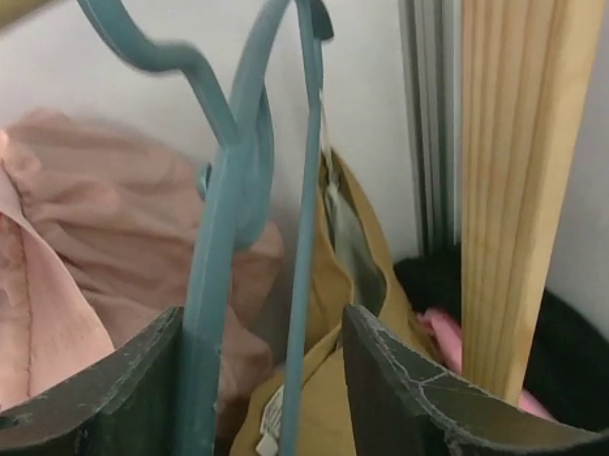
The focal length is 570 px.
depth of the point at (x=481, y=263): 32 cm
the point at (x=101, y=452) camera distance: 7 cm
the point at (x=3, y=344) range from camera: 20 cm
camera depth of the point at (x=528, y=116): 21 cm
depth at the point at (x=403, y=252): 66 cm
